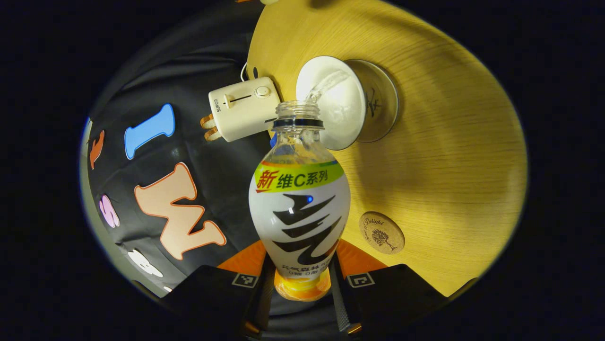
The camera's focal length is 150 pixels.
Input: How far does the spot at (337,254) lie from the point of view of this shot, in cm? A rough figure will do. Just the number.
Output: 10
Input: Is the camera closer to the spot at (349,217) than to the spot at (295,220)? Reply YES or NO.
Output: NO.
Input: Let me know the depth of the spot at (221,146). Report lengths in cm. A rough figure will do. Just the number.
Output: 54
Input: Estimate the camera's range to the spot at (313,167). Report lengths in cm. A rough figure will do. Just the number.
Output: 7
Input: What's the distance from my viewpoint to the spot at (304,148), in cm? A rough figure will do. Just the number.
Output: 8
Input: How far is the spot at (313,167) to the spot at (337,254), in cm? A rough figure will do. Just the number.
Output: 8
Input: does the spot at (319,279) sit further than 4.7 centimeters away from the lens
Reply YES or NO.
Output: YES.
